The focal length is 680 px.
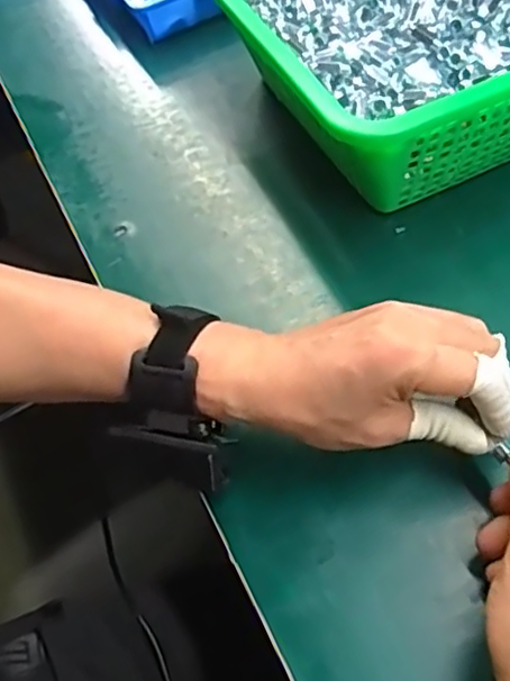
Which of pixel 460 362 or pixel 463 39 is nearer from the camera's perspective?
pixel 460 362

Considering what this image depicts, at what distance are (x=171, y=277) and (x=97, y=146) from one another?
16.9cm

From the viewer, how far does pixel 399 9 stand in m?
0.500

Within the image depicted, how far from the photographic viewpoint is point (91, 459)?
49.59 inches

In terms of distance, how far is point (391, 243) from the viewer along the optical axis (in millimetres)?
485

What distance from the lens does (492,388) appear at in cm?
31.5

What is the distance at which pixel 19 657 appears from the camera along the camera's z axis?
0.502 meters

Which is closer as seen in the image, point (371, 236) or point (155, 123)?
point (371, 236)

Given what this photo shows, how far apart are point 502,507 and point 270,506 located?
0.422 feet

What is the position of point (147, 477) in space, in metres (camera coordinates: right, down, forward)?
(-0.177, 0.229, 1.213)

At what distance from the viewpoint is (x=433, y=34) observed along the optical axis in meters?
0.457

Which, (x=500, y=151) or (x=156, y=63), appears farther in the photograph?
(x=156, y=63)

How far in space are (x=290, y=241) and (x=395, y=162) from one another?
0.341 ft

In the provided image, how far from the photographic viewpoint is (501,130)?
0.447 metres

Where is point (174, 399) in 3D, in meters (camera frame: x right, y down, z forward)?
(-0.040, 0.030, 0.363)

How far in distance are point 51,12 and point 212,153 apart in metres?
0.332

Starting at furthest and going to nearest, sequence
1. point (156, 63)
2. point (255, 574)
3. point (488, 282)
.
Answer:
point (156, 63), point (488, 282), point (255, 574)

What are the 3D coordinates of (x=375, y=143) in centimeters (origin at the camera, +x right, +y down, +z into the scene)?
(7.4, -12.1, 40.6)

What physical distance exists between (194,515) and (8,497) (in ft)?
1.142

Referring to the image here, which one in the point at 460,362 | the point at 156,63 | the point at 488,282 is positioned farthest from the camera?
the point at 156,63

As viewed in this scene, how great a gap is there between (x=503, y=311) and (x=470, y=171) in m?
0.114

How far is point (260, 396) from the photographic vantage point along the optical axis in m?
0.349

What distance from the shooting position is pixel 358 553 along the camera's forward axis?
37.1 cm
